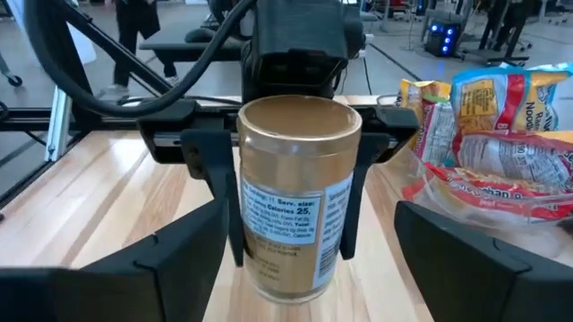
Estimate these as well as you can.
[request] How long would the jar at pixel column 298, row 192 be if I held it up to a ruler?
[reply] approx. 11.6 centimetres
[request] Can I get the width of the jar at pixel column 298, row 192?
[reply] approx. 5.4 centimetres
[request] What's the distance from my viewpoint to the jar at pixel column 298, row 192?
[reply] approx. 13.0 centimetres
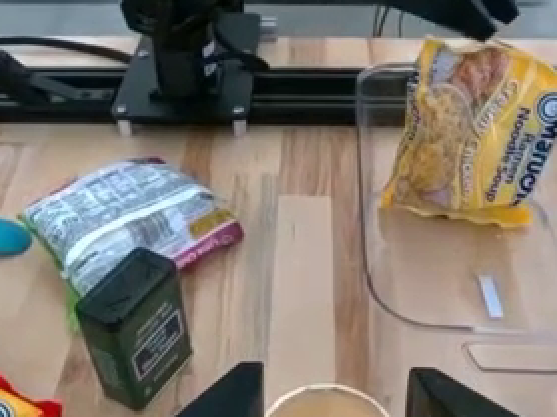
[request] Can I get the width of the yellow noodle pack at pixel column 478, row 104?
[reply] approx. 10.4 centimetres
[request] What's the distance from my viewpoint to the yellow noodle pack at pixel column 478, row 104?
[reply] approx. 45.4 centimetres
